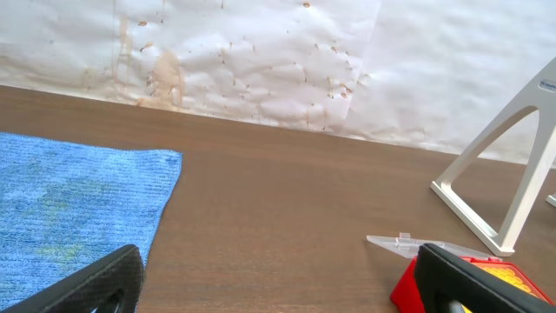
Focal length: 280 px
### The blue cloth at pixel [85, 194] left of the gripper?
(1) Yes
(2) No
1

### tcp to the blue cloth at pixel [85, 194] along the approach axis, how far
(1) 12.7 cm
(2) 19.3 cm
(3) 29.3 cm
2

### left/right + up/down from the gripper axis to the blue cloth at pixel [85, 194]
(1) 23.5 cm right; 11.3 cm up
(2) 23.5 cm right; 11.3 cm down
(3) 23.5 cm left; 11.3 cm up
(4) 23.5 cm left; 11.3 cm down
4

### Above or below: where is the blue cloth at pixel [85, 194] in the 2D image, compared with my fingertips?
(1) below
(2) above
2

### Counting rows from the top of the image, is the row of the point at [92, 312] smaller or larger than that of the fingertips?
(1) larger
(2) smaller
1

